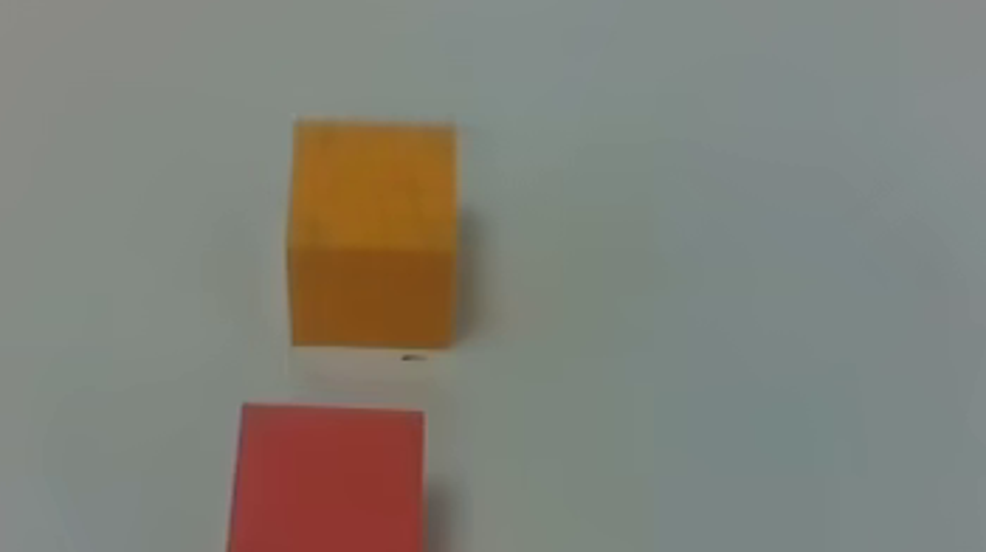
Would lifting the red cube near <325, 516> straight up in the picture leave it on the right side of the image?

no

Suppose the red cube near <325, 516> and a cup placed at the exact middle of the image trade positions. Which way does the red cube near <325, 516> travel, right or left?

right

